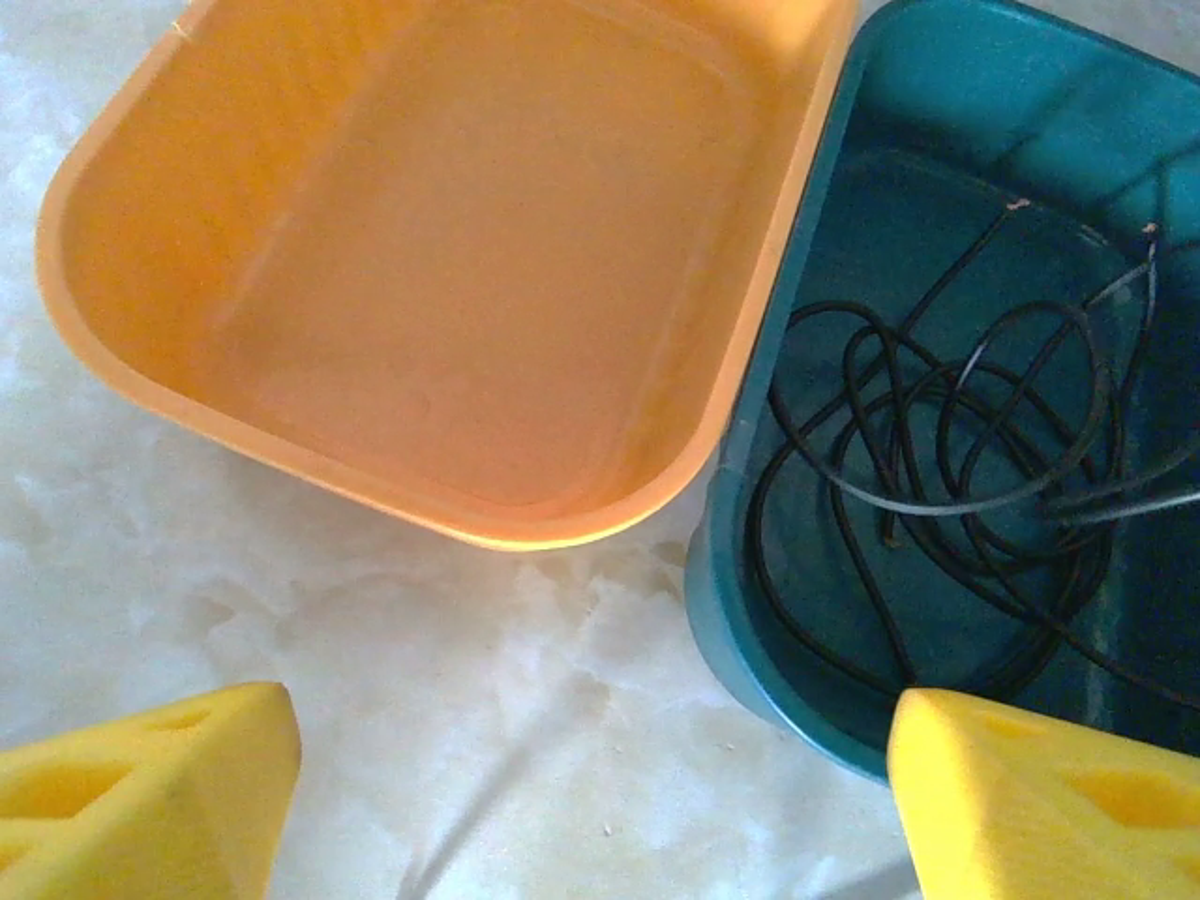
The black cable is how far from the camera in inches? It's roughly 9.7 in from the lens.
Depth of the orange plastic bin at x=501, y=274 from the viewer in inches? The depth is 9.7 in.
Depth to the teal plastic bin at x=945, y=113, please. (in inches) It's about 10.5 in away.
